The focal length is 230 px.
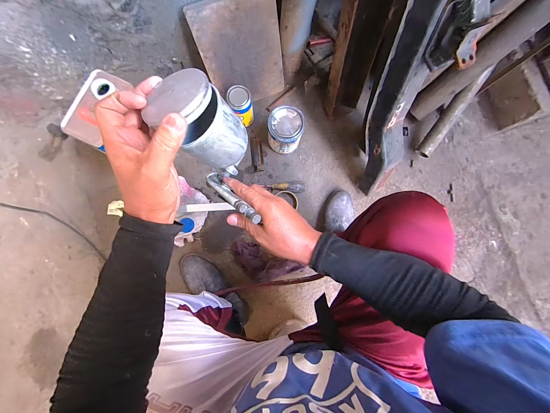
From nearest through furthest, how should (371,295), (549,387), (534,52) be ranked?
(549,387) → (371,295) → (534,52)

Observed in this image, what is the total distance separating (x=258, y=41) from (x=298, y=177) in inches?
15.87

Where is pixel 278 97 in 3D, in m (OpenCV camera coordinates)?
(0.011, -0.376, 0.803)

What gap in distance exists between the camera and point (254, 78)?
0.727 metres

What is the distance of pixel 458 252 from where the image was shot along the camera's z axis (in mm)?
800

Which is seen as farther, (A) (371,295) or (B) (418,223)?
(B) (418,223)

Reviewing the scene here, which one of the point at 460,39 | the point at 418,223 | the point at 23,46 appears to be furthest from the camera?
the point at 23,46

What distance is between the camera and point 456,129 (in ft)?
2.690

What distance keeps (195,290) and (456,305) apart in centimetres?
64.2

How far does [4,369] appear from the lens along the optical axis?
70.9cm

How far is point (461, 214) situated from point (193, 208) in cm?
91.7

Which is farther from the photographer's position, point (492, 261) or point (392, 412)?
point (492, 261)

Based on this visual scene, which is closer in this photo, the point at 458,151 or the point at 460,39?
the point at 460,39

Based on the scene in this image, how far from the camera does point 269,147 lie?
78.6 cm

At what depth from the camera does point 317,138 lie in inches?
31.54

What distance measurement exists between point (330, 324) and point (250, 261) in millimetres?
332

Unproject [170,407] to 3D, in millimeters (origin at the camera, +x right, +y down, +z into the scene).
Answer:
(-147, 283, 328)

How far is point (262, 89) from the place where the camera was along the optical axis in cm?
76.8

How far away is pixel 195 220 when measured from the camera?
732 millimetres

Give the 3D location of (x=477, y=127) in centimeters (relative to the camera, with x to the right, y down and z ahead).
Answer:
(71.9, -28.1, 82.6)

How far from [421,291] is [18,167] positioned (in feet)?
3.711

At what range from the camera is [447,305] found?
0.851ft

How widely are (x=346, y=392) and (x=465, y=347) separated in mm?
119
